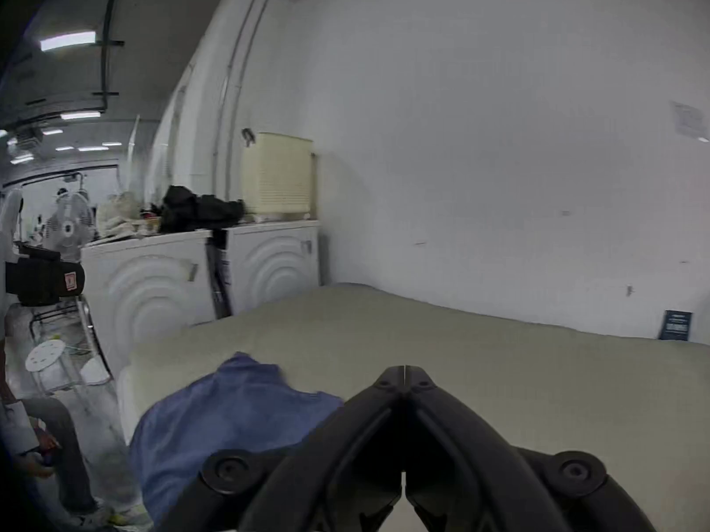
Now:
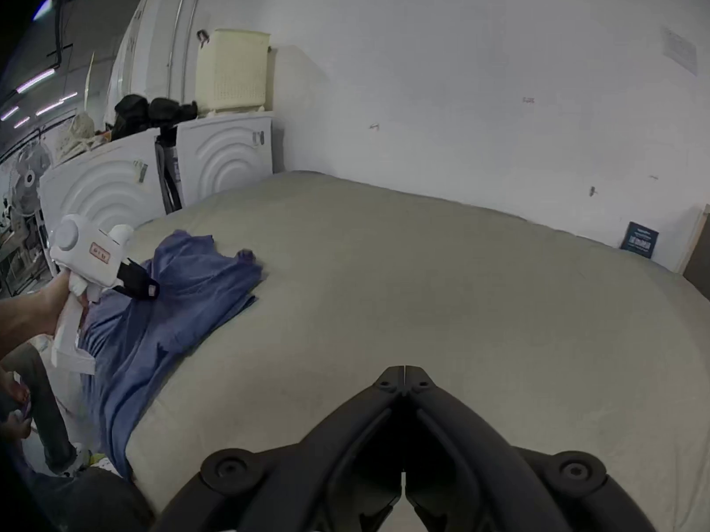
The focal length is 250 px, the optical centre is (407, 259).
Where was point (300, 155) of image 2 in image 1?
[346, 267]
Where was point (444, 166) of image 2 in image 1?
[490, 283]
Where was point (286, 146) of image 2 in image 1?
[332, 257]
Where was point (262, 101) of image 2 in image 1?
[308, 208]
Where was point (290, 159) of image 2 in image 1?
[336, 270]
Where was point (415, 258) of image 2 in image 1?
[480, 398]
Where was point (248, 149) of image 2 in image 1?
[296, 258]
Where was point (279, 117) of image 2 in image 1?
[324, 226]
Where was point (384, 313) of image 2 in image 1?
hidden
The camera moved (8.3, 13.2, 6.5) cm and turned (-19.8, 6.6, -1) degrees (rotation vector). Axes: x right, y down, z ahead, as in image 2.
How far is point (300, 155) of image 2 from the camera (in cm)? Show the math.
In image 1: (346, 267)
Lens distortion: too large to triangulate
Depth by eye ≈ 126.3 cm
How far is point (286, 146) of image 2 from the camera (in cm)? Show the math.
In image 1: (332, 257)
Lens distortion: too large to triangulate
Depth by eye ≈ 127.4 cm
